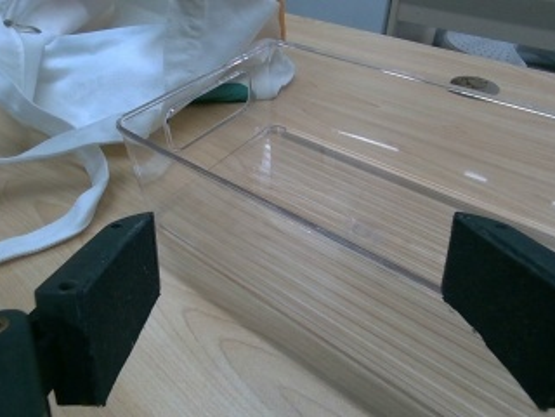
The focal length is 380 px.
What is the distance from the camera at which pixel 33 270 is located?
0.745 feet

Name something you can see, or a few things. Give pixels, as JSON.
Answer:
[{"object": "glossy clear plastic bin", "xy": [387, 174]}]

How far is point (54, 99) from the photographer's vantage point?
0.351 metres

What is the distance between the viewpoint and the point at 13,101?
28.6 cm

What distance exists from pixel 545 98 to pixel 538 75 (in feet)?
0.178

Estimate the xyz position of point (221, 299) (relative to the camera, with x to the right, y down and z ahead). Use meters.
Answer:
(-0.032, 0.052, 0.213)

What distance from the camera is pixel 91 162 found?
28.8 cm

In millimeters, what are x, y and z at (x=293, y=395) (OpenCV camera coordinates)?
(8, 88, 176)

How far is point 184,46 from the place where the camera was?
0.298 metres

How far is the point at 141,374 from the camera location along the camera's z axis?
182mm

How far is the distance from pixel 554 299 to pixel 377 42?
1.640ft

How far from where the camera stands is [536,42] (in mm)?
1197

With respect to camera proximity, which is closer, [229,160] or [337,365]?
[337,365]

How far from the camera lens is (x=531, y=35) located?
3.923ft

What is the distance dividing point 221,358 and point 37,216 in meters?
0.175

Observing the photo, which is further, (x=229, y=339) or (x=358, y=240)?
(x=358, y=240)

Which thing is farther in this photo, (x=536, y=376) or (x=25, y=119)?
(x=25, y=119)

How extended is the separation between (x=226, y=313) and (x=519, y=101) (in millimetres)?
365
